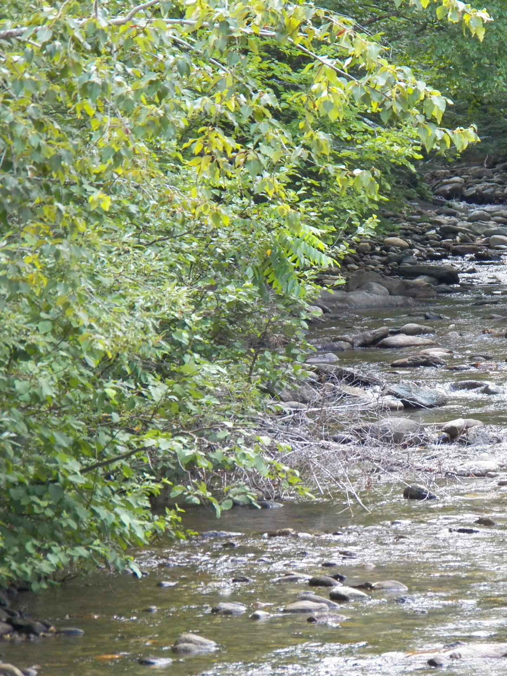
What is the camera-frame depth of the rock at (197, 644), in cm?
1818.5
